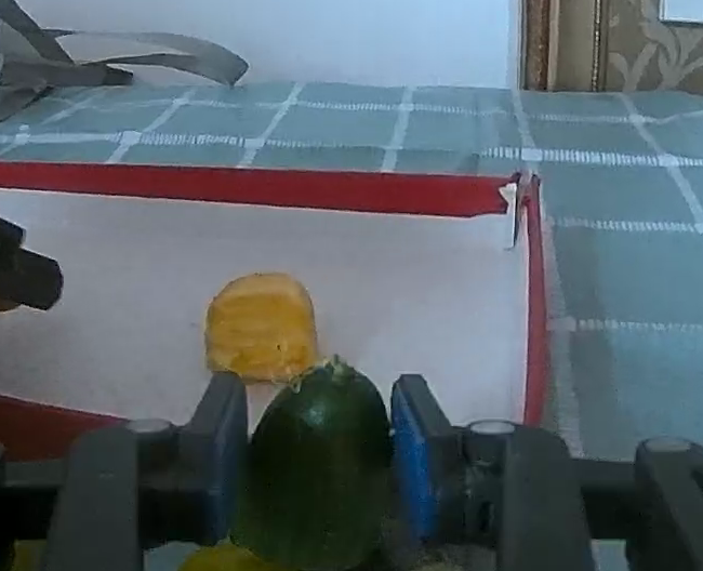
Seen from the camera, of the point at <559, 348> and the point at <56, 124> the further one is the point at <56, 124>.
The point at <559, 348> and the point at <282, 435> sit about 20 cm from each other.
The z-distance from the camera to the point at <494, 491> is 9 cm.
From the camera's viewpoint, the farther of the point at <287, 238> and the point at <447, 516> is the point at <287, 238>.
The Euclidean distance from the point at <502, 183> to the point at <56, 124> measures 37 cm.
